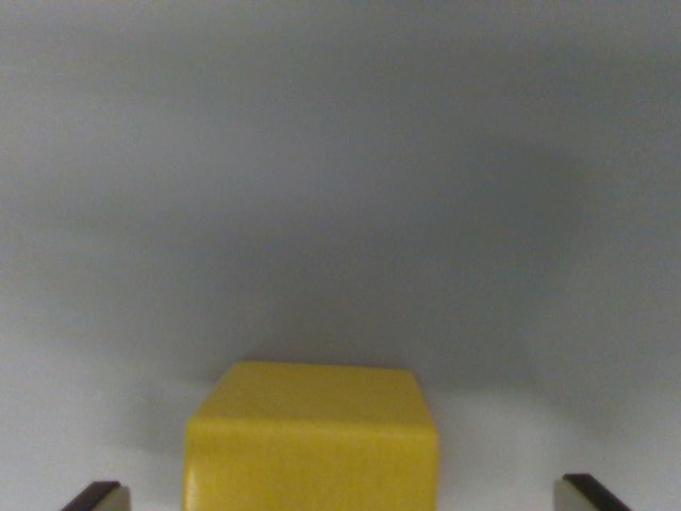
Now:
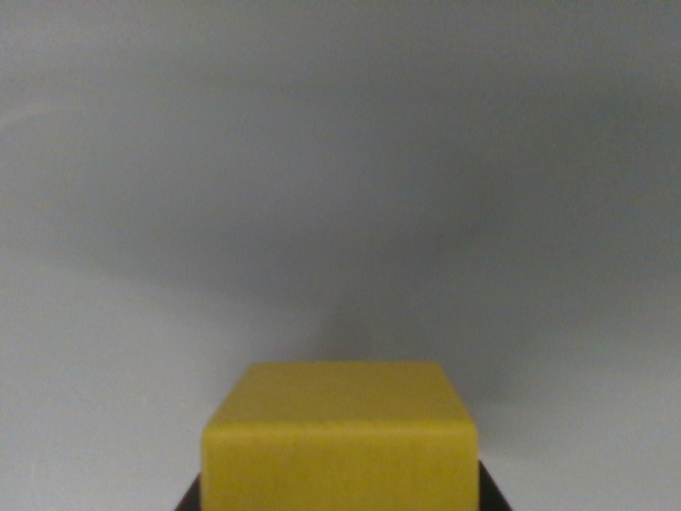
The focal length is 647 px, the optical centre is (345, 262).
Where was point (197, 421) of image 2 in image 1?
[160, 421]
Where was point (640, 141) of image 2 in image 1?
[655, 104]
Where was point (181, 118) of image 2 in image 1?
[139, 80]
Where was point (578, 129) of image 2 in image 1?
[586, 91]
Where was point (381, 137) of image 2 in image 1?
[365, 102]
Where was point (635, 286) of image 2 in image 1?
[651, 269]
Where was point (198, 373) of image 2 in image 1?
[161, 367]
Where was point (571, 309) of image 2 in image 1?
[579, 294]
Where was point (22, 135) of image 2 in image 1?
out of view
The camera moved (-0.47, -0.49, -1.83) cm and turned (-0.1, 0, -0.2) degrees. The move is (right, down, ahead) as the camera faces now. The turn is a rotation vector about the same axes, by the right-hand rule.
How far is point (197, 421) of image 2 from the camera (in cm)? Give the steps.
Same point in image 1: (160, 421)
Lens distortion: small
Without the rotation = (160, 421) rotated by (0.1, 0, 0.2) degrees = (160, 419)
Disparity in x = 160 - 197 = -37 px
Pixels from centre = 160 - 345 = -185 px
Depth = (focal length * move right - pixels from centre * move ahead) / disparity = (647 * (-0.47) - (-185) * (-1.83)) / (-37) = (-304.09 - 338.55) / (-37) = -642.64 / (-37) = 17.4 cm
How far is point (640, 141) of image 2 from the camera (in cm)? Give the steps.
Same point in image 1: (655, 104)
Lens distortion: small
Without the rotation = (655, 104) rotated by (0.1, 0, 0.2) degrees = (656, 104)
Disparity in y = 104 - 141 = -37 px
Pixels from centre = 104 - 262 = -158 px
Depth = (focal length * move down - pixels from centre * move ahead) / disparity = (647 * (-0.49) - (-158) * (-1.83)) / (-37) = (-317.03 - 289.14) / (-37) = -606.17 / (-37) = 16.4 cm
